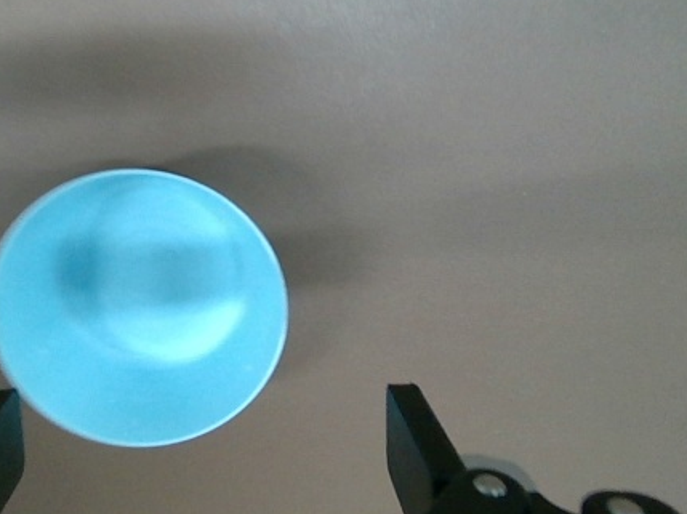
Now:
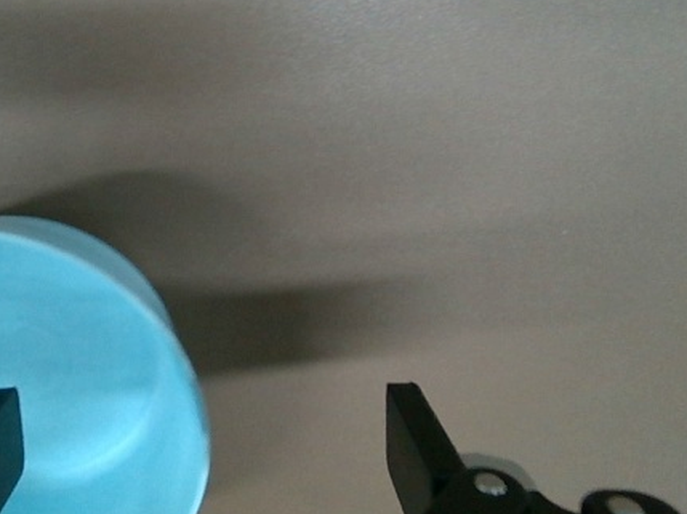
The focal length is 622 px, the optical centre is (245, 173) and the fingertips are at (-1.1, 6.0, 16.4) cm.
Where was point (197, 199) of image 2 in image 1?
[275, 166]
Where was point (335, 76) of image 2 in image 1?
[367, 83]
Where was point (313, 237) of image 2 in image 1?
[354, 194]
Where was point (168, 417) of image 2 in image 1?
[251, 316]
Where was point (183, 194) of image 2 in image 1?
[265, 162]
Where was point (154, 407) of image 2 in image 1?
[240, 312]
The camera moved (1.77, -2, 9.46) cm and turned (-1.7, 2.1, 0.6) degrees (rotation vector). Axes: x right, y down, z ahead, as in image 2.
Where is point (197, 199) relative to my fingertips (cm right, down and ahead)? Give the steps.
In image 1: (275, 166)
Lens distortion: small
Without the rotation = (275, 166) rotated by (1.7, -2.1, -0.6) degrees = (252, 147)
Shift in x = 252 − 197 = 55 px
Pixels from centre = 252 − 245 = 7 px
Depth = (focal length × move right − pixels from centre × move ahead) ÷ shift = (622 × 1.77 − 7 × 9.46) ÷ 55 = (1100.94 − 66.22) ÷ 55 = 1034.72 ÷ 55 = 18.8 cm
Right of the camera = (x − centre x) × depth ÷ focal length = (197 − 245) × 18.8 ÷ 622 = -1.5 cm
Down from the camera = (y − centre y) × depth ÷ focal length = (199 − 173) × 18.8 ÷ 622 = 0.8 cm
From the fingertips = (right, down, depth) − fingertips = (-1.5, 0.8, 18.8) − (-1.1, 6.0, 16.4) = (-0.4, -5.2, 2.4) cm
Between the fingers? no
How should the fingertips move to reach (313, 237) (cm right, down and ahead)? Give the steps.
In image 1: (354, 194)
Lens distortion: small
Without the rotation = (354, 194) rotated by (1.7, -2.1, -0.6) degrees = (331, 174)
Shift in y = 174 − 237 = -63 px
Pixels from centre = 174 − 173 = 1 px
Depth = (focal length × move down − pixels from centre × move ahead) ÷ shift = (622 × (-2) − 1 × 9.46) ÷ (-63) = (-1244 − 9.46) ÷ (-63) = -1253.46 ÷ (-63) = 19.9 cm
Right of the camera = (x − centre x) × depth ÷ focal length = (313 − 245) × 19.9 ÷ 622 = 2.2 cm
Down from the camera = (y − centre y) × depth ÷ focal length = (237 − 173) × 19.9 ÷ 622 = 2.0 cm
From the fingertips = (right, down, depth) − fingertips = (2.2, 2.0, 19.9) − (-1.1, 6.0, 16.4) = (3.3, -4.0, 3.5) cm
Between the fingers? no
